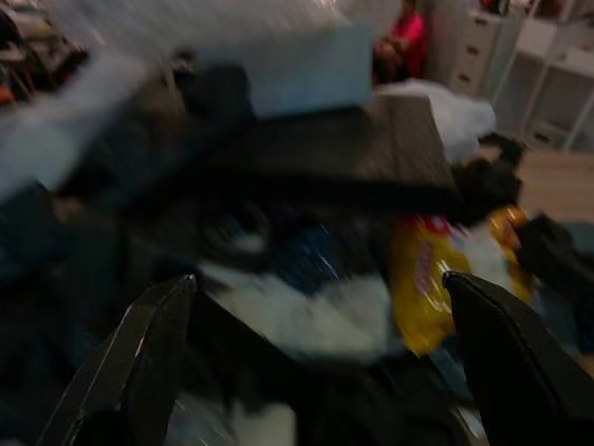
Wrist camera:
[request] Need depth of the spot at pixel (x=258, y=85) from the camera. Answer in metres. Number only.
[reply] 0.216
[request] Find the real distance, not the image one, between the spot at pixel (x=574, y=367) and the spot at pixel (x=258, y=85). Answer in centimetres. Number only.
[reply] 18.3
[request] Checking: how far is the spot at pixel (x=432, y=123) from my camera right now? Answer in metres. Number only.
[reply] 0.242
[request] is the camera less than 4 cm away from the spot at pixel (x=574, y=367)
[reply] nope
